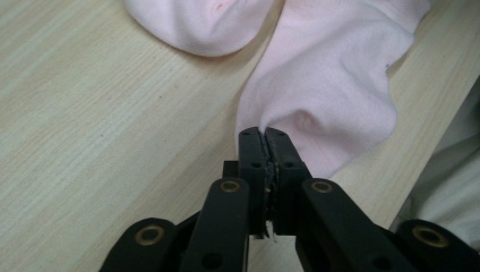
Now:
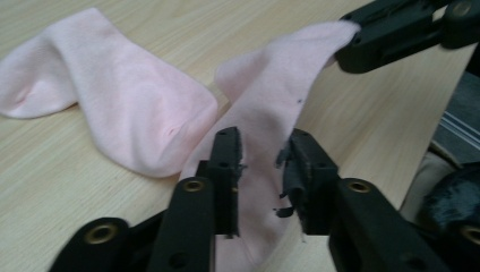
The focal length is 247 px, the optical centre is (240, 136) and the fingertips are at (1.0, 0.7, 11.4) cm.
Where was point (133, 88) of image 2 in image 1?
out of view
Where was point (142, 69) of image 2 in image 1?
out of view
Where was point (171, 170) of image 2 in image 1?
[225, 48]
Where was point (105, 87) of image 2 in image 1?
out of view
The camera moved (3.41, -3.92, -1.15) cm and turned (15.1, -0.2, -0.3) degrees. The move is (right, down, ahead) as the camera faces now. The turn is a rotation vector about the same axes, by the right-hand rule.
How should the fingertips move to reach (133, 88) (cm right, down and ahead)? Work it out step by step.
Match in image 1: out of view, so can't triangulate
Estimated depth ≈ 17.2 cm
Right of the camera = (x - centre x) · depth / focal length = (133 - 240) · 17.2 / 247 = -7.5 cm
Down from the camera = (y - centre y) · depth / focal length = (88 - 136) · 17.2 / 247 = -3.3 cm
From the fingertips = (right, down, depth) - fingertips = (-7.5, -3.3, 17.2) - (1.0, 0.7, 11.4) = (-8.5, -4.0, 5.8) cm
Between the fingers? no
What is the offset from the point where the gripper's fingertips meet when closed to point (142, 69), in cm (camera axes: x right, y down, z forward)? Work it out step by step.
Match in image 1: out of view, so can't triangulate
Estimated depth ≈ 17.9 cm
Right of the camera = (x - centre x) · depth / focal length = (142 - 240) · 17.9 / 247 = -7.1 cm
Down from the camera = (y - centre y) · depth / focal length = (69 - 136) · 17.9 / 247 = -4.9 cm
From the fingertips = (right, down, depth) - fingertips = (-7.1, -4.9, 17.9) - (1.0, 0.7, 11.4) = (-8.1, -5.6, 6.5) cm
Between the fingers? no
